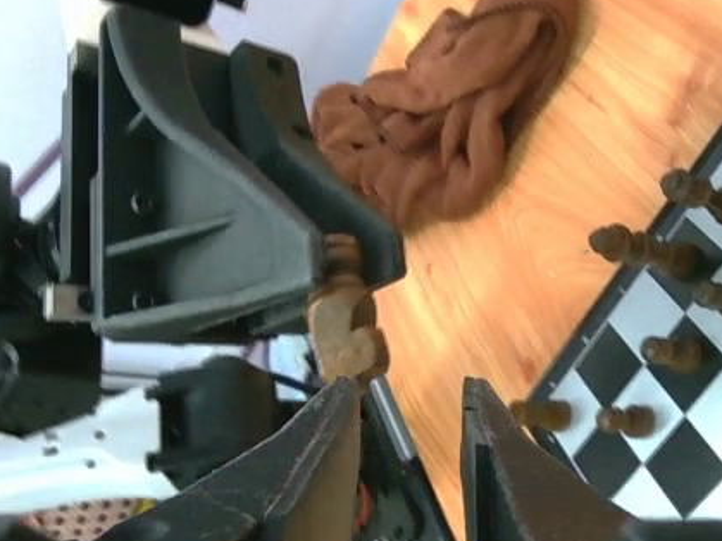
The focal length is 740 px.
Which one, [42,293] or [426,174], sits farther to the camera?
[426,174]

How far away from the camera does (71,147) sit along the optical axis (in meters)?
0.238

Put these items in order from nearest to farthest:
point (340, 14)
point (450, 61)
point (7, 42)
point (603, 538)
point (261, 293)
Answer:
point (603, 538), point (261, 293), point (450, 61), point (7, 42), point (340, 14)

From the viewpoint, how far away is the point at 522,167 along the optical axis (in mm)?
454

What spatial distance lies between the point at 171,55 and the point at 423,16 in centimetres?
40.1

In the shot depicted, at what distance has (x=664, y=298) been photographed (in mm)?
325

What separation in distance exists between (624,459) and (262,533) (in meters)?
0.292

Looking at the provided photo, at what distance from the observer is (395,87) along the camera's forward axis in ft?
1.751

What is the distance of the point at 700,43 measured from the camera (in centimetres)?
35.2

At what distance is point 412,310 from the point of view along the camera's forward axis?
533 mm

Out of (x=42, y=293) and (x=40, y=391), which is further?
(x=40, y=391)

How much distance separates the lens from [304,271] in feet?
0.571

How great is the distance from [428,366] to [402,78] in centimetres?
20.6

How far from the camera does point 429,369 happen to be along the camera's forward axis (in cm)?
50.3

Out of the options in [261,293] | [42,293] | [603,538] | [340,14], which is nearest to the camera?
[603,538]

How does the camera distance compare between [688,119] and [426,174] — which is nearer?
[688,119]

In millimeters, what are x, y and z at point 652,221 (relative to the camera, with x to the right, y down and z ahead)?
(138, -23, 340)

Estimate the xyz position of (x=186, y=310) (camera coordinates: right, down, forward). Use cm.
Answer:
(-4.5, 1.1, 19.9)

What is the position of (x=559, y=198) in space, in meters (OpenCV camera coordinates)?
(0.115, -0.041, 0.420)

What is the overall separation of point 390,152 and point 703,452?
287mm

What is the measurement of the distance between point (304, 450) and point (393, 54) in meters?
0.564

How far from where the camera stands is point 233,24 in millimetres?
648
